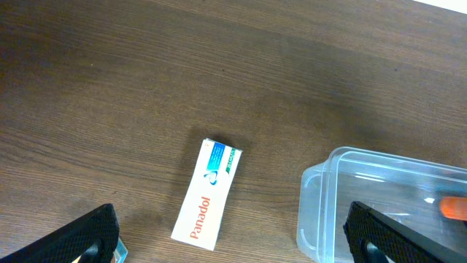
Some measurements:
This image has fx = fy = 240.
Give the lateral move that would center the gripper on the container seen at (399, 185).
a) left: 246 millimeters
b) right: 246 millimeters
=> b
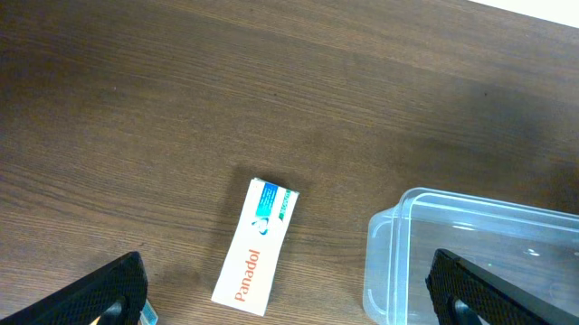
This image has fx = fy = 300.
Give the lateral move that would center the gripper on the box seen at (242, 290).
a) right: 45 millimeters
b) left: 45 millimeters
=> b
